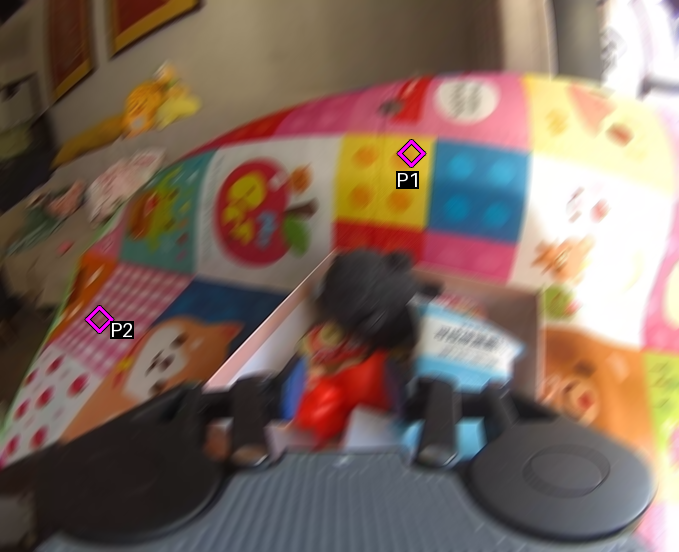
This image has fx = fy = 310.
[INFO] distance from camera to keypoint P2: 14 inches
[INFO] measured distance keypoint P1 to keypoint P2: 18 inches
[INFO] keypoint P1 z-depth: 12 inches
